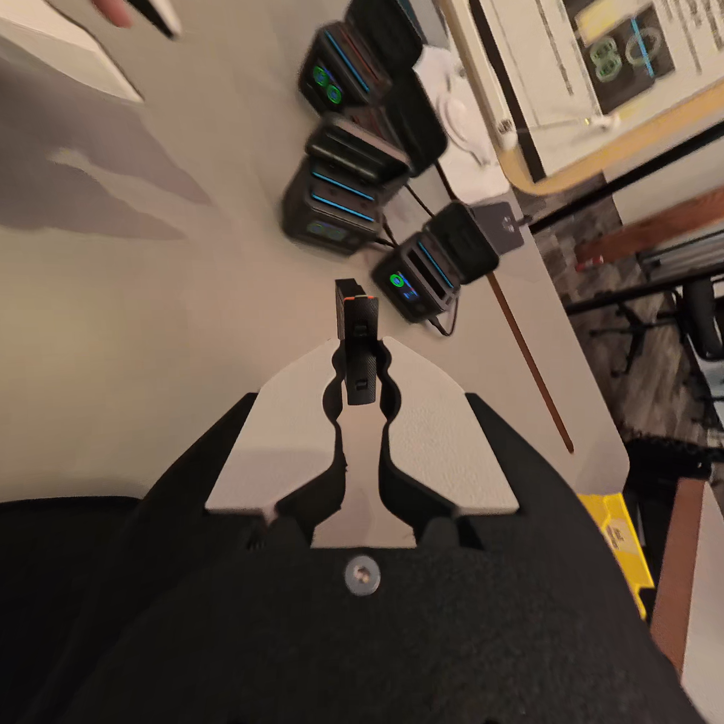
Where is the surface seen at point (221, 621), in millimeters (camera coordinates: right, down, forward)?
(-20, 38, 44)

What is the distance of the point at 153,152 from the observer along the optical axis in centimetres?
22.2

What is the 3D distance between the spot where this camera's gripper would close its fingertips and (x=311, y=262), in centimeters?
16.4

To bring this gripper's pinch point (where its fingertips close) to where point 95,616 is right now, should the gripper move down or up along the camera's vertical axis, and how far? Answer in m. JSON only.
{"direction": "down", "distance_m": 0.049}

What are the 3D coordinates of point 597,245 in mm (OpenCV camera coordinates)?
(1670, -829, 2157)

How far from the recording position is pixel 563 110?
0.29m

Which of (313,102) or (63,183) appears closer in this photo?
(63,183)

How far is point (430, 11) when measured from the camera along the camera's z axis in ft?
1.51

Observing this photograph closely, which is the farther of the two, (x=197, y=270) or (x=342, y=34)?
(x=342, y=34)

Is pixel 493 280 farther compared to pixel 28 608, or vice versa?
pixel 493 280

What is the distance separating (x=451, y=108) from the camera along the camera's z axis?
424mm

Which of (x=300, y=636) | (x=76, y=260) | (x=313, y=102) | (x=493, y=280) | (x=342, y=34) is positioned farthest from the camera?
(x=493, y=280)

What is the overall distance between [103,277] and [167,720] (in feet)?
0.77

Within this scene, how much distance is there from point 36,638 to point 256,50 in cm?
44.7

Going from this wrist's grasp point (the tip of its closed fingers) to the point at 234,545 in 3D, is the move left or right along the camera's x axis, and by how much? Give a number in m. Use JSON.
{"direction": "left", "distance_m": 0.024}

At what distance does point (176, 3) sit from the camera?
0.25 m

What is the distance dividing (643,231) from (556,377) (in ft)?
7.49

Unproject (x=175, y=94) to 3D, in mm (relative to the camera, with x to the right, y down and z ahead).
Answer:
(-146, -209, 237)

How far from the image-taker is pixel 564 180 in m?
0.30

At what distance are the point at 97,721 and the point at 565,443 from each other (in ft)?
1.82

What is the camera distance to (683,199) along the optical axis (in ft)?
8.95

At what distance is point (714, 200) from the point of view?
1.71m

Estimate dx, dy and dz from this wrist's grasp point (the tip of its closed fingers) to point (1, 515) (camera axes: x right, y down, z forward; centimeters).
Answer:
(-17.5, 8.3, 0.3)

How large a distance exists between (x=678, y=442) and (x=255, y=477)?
2186 millimetres

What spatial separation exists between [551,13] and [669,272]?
14.384 feet

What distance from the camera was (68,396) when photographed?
0.18 meters

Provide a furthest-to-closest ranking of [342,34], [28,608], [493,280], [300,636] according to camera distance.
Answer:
[493,280]
[342,34]
[28,608]
[300,636]
